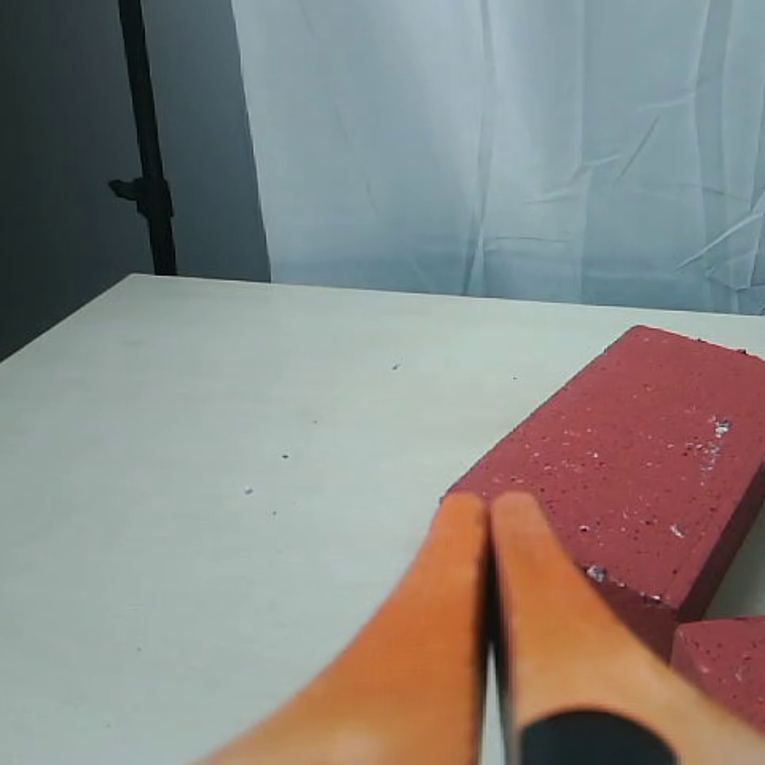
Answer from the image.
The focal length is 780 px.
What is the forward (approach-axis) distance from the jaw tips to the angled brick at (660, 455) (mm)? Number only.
260
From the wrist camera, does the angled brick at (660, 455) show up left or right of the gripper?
right
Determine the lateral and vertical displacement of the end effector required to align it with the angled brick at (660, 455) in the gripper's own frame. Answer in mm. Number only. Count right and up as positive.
91, -123
